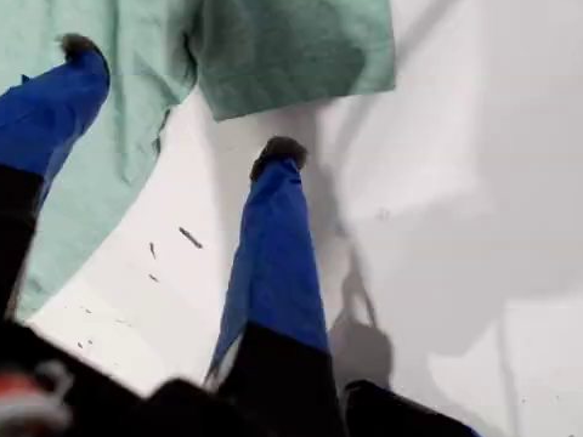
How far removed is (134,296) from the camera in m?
0.33

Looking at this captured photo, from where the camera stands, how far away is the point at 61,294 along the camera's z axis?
1.132 feet

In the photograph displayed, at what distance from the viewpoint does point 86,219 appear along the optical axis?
1.022 feet

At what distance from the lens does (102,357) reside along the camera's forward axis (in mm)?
356

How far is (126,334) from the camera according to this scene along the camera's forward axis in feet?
1.13

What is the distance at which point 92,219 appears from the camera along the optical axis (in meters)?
0.31

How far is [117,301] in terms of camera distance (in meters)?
0.34
